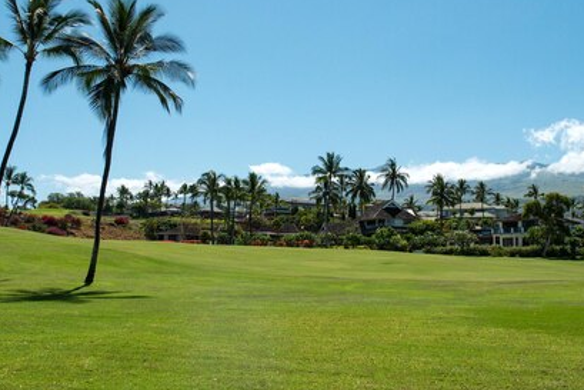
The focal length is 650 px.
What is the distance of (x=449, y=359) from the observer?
13248 mm

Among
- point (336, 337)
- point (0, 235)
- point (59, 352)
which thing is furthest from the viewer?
point (0, 235)

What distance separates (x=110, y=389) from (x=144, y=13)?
23170mm

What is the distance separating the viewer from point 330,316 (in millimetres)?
19298

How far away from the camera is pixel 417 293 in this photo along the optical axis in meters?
27.8

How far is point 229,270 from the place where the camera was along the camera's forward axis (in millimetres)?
40490

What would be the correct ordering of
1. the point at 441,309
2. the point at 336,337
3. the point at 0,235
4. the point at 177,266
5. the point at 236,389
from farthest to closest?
the point at 0,235
the point at 177,266
the point at 441,309
the point at 336,337
the point at 236,389

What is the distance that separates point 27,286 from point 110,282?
4.77 metres

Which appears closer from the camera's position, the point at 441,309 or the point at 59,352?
the point at 59,352

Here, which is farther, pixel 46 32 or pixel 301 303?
pixel 46 32

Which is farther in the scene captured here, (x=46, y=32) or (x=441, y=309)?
(x=46, y=32)

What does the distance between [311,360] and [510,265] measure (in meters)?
52.8

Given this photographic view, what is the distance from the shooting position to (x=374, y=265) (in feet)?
182

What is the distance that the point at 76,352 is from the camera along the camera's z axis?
1287cm

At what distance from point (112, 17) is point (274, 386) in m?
23.8

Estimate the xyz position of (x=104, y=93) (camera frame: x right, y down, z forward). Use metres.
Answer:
(-8.89, -4.82, 30.85)

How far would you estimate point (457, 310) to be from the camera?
70.2 ft

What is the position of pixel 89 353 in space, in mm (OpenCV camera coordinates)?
(-3958, 3094, 12737)

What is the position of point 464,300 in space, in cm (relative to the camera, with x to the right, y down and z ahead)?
(654, 400, 2484)

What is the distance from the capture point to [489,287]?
31.0 m

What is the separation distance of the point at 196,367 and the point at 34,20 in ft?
80.5

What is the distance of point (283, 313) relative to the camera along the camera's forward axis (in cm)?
1973

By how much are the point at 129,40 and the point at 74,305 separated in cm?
1410
